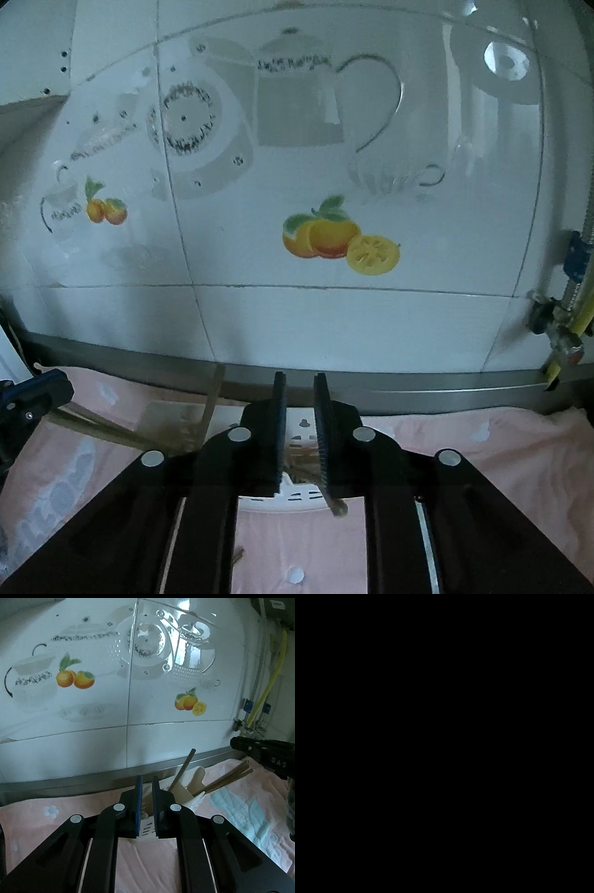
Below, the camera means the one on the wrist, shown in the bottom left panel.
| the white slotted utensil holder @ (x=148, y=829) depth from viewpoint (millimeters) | 234 |
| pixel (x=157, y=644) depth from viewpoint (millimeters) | 201 |
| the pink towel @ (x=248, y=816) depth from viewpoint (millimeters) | 329 |
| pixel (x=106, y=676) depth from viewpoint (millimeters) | 204 |
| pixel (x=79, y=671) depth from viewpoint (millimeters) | 181 |
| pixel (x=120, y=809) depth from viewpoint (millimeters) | 74 |
